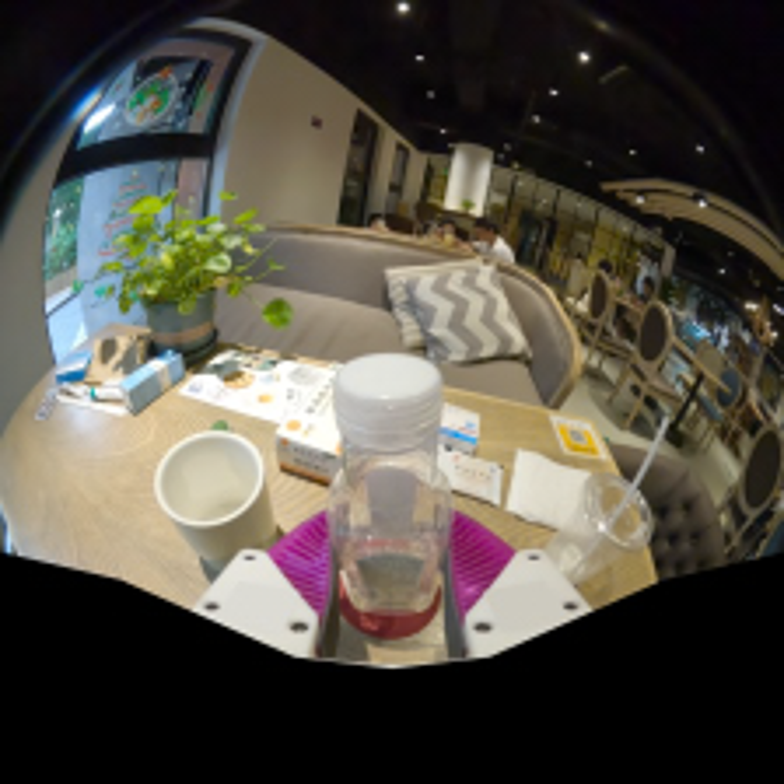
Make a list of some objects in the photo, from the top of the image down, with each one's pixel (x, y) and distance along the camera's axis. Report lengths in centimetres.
- potted green plant: [169, 260], 31.4 cm
- gray sofa: [334, 278], 131.9 cm
- gray chevron pillow: [467, 316], 105.2 cm
- blue tissue pack: [145, 386], 32.6 cm
- cardboard box: [460, 428], 38.3 cm
- yellow square card: [575, 439], 44.6 cm
- cardboard box: [309, 446], 28.1 cm
- white cup: [215, 484], 21.9 cm
- white napkin: [544, 491], 33.6 cm
- clear plastic cup: [589, 540], 18.3 cm

